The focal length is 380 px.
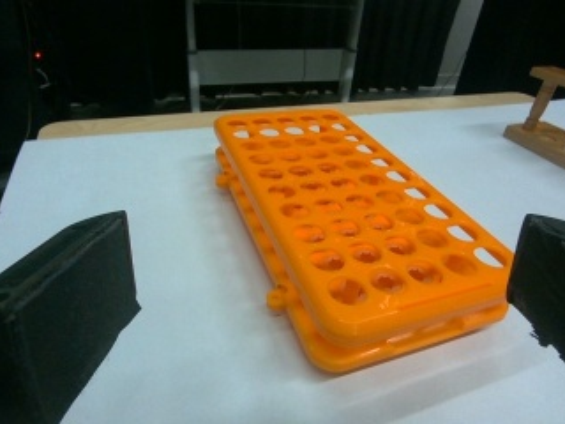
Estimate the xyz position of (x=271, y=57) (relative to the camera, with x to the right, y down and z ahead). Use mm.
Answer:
(-53, -720, 1784)

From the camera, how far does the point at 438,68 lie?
2.584 m

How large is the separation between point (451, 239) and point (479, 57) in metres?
1.486

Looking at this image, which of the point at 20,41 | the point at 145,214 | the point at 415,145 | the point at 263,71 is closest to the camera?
the point at 145,214

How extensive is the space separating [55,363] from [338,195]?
206 millimetres

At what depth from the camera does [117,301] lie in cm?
8.1

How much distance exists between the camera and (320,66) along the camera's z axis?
1.860 m

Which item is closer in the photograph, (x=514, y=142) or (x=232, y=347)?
(x=232, y=347)

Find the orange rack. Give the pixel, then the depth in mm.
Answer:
[352, 239], 216 mm

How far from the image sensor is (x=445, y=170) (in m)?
0.397

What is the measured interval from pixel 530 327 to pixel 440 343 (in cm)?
6.3

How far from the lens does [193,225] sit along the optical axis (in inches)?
11.53

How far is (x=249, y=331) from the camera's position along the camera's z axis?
0.717 feet

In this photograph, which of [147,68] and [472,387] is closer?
[472,387]

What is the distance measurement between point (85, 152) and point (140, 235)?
5.87 inches

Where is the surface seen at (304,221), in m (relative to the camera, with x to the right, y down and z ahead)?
(0.013, 0.006, 0.225)

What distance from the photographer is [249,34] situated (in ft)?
6.380

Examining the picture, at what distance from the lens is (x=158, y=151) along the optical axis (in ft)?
1.262
